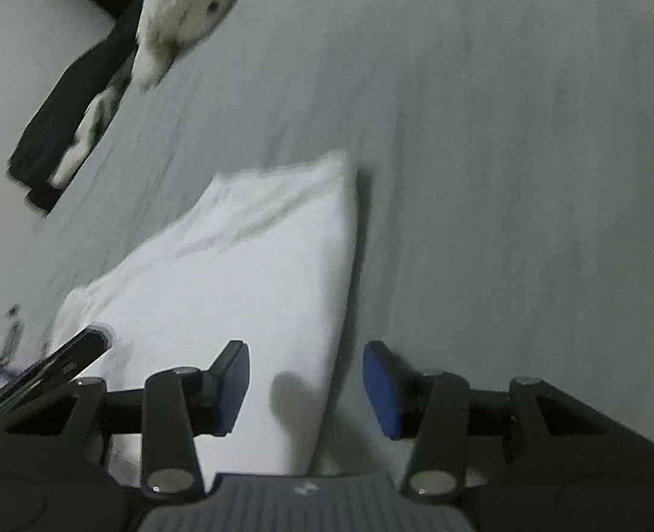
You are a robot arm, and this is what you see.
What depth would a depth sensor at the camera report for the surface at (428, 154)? Around 17.9 centimetres.
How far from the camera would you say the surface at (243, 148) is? Around 30.5 centimetres.
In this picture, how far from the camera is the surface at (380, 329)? Around 16.1 centimetres.
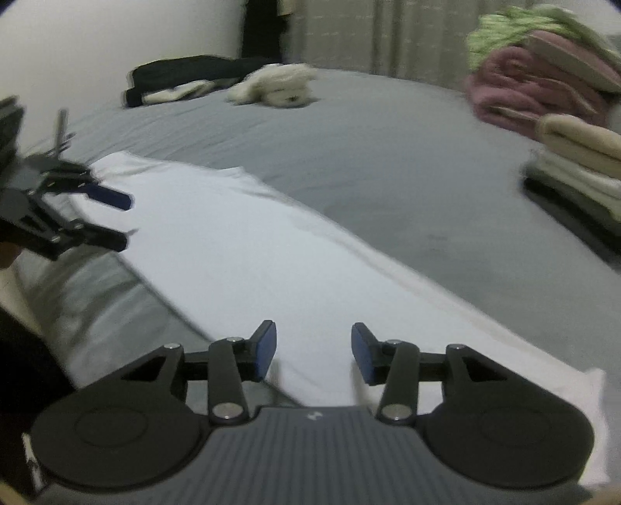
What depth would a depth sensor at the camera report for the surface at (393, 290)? Around 21.4 centimetres.
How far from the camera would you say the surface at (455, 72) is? Around 177.2 centimetres.
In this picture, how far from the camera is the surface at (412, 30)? Around 168.9 centimetres.
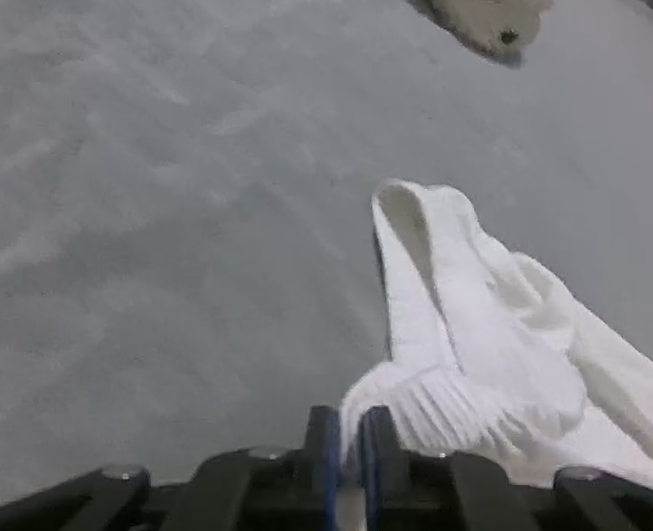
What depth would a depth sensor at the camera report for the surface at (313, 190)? Around 30.7 centimetres.
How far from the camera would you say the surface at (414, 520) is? Around 9.5 centimetres.
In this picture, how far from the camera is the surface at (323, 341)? Around 25.1 centimetres.
